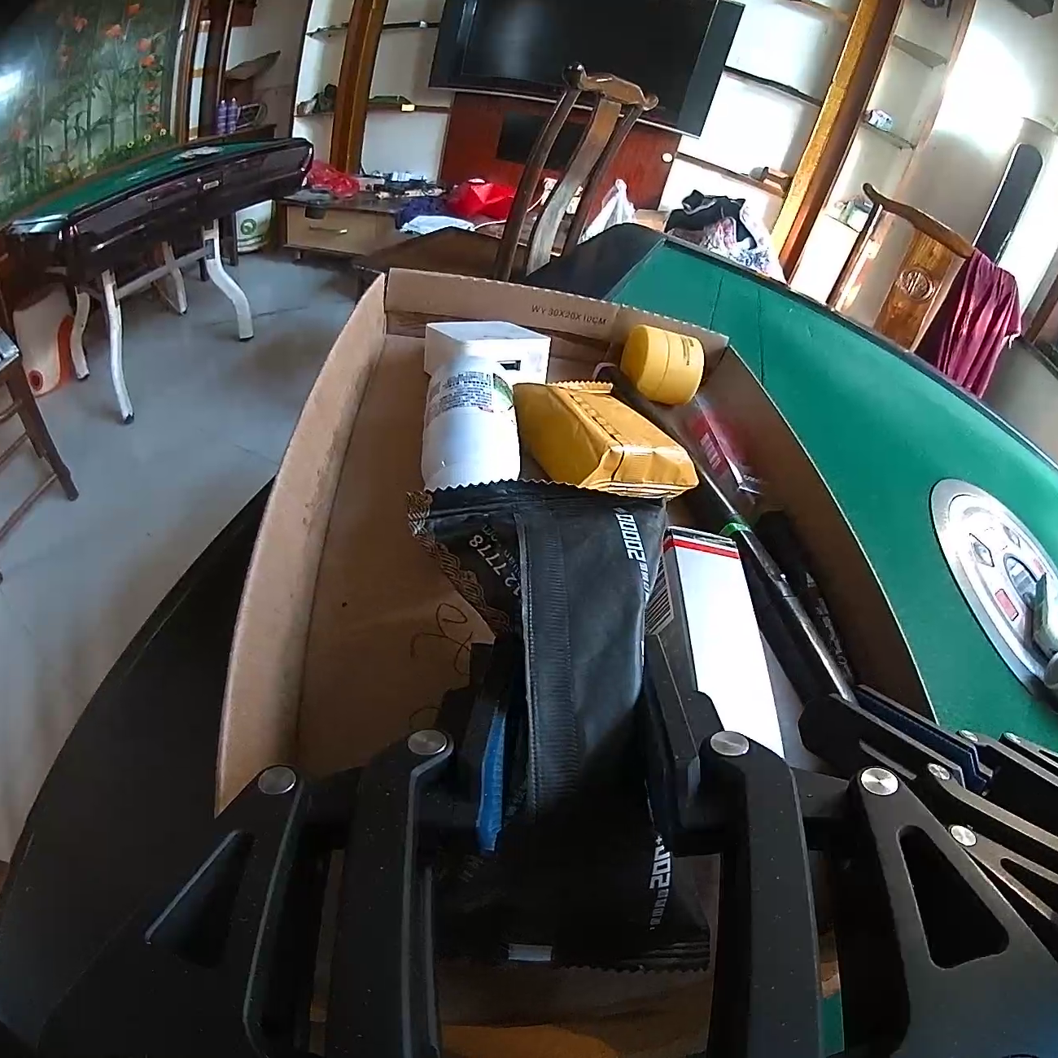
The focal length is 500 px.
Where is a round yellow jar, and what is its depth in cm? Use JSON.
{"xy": [664, 363], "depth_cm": 23.8}
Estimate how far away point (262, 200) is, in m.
1.064
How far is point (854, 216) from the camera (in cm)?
153.4
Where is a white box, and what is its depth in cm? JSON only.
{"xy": [489, 347], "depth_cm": 19.2}
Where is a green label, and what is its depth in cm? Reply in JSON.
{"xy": [506, 390], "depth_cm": 17.7}
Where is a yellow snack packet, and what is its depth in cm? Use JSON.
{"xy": [599, 432], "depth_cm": 17.2}
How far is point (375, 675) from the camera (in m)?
0.132
